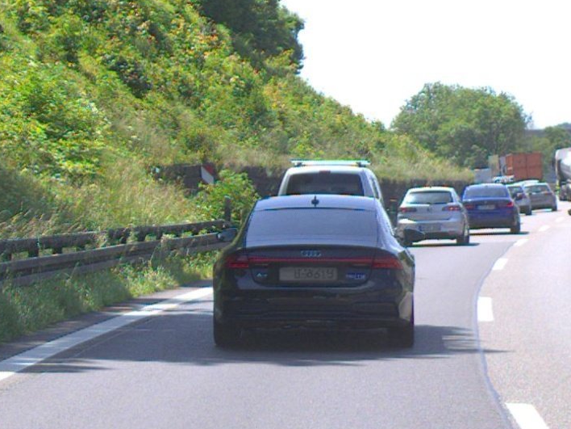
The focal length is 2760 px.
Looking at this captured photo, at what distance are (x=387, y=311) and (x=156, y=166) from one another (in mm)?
29057

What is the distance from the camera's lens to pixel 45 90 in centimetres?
5230

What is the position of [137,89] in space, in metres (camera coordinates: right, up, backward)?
(-3.22, 2.71, -60.04)

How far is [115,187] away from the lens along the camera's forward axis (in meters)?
48.6

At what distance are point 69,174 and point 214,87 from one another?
887 inches

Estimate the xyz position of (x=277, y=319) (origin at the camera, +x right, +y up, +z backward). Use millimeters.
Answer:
(-78, -924, -24452)

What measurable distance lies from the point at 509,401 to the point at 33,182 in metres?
27.7

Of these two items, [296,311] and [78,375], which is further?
[296,311]

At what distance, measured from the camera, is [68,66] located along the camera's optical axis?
5910cm

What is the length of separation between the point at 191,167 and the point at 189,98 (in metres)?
10.5

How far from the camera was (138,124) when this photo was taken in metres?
56.9

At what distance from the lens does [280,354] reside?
2488 centimetres

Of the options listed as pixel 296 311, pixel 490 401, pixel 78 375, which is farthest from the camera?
pixel 296 311

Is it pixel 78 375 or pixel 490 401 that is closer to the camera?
pixel 490 401

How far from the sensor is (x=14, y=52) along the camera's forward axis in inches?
2221

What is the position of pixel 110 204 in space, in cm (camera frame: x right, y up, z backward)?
(-286, 16, -4517)

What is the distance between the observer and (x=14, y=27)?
5838 cm

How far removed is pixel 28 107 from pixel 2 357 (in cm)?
2736

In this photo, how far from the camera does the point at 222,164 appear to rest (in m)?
55.6

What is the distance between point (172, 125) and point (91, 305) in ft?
93.0

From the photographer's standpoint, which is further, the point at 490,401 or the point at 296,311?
the point at 296,311

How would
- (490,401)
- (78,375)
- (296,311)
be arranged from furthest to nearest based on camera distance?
1. (296,311)
2. (78,375)
3. (490,401)

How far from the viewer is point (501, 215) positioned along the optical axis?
260 ft
